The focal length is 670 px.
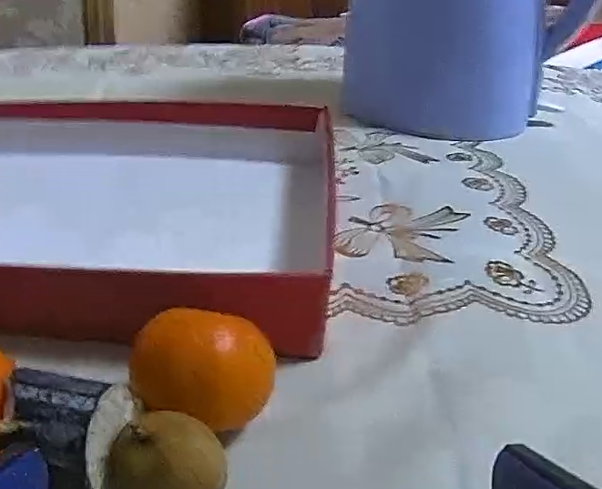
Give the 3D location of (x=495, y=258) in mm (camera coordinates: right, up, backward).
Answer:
(91, -6, -310)

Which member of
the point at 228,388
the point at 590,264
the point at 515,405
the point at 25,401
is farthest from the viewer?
the point at 590,264

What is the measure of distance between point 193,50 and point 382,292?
1.687ft

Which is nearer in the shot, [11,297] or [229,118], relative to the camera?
[11,297]

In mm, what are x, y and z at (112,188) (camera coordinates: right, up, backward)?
(-102, 31, -360)

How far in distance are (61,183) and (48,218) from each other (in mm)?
46

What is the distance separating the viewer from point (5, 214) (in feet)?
1.09

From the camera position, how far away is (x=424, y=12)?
452 millimetres

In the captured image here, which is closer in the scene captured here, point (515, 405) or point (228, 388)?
point (228, 388)

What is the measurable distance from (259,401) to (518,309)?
128 mm

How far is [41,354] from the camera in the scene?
23.0 cm

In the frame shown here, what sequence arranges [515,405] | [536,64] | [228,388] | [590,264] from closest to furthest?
1. [228,388]
2. [515,405]
3. [590,264]
4. [536,64]

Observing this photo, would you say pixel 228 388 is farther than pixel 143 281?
No

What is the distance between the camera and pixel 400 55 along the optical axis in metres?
0.47

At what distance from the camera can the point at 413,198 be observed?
1.200 ft

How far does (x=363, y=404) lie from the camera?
21.5cm

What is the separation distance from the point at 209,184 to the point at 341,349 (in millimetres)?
156

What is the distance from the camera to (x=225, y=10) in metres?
1.31

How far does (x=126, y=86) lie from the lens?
57.2 centimetres

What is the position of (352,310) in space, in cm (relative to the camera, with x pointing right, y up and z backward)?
(2.0, -2.6, -26.7)

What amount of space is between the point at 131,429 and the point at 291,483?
4.9 centimetres

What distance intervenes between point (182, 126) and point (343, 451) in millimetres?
253

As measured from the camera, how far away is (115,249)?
0.30 m
